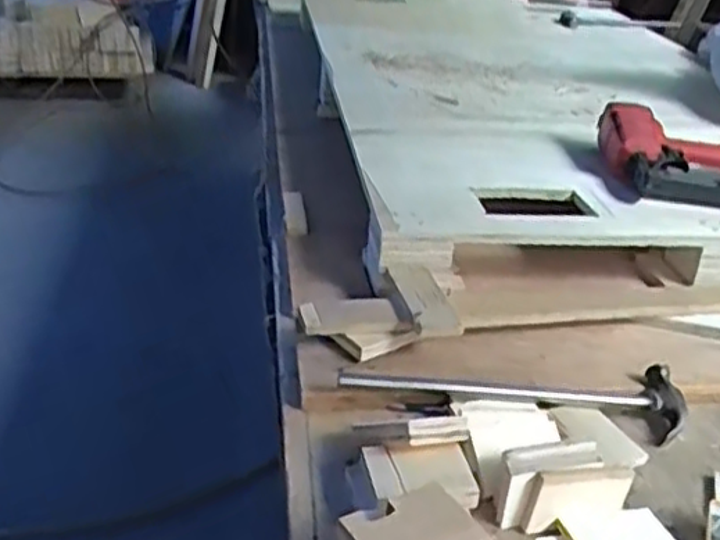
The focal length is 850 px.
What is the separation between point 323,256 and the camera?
3.832ft

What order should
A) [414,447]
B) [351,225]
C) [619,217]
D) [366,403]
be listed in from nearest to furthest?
1. [414,447]
2. [366,403]
3. [619,217]
4. [351,225]

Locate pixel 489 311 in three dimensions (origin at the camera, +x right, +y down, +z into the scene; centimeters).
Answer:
(14.8, 4.8, 97.6)

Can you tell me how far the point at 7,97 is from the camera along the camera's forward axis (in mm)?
2210

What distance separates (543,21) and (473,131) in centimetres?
107.6

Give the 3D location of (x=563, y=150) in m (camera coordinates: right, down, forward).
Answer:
(0.308, -0.180, 1.282)

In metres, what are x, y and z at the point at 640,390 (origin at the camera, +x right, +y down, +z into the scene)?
(0.295, 0.127, 0.891)

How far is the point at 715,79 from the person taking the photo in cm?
156.3

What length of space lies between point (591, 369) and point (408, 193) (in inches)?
12.92

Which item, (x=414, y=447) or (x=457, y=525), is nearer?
(x=457, y=525)

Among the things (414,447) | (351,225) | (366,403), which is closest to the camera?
(414,447)

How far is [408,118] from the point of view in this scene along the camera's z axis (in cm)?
124.7

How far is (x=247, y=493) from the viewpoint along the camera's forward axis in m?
1.575

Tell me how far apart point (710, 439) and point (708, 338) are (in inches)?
6.69

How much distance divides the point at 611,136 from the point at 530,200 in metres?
0.207

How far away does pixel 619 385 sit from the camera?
0.899 meters

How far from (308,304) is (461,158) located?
1.194ft

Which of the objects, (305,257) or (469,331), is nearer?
(469,331)

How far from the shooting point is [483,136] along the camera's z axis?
124.9 centimetres

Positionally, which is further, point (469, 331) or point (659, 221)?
point (659, 221)

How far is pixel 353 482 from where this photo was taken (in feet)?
2.548

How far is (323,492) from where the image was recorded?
0.779 metres

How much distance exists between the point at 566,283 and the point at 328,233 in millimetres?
343
